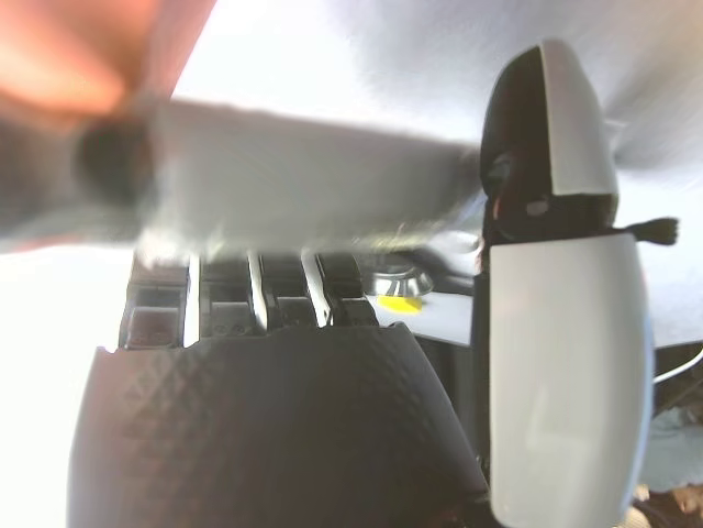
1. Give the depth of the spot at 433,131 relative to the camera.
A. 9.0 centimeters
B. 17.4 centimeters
B.
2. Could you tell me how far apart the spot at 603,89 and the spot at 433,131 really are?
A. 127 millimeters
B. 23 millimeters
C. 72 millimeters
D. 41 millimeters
C.
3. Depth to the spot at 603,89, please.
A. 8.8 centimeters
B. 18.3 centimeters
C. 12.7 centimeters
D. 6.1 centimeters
C.
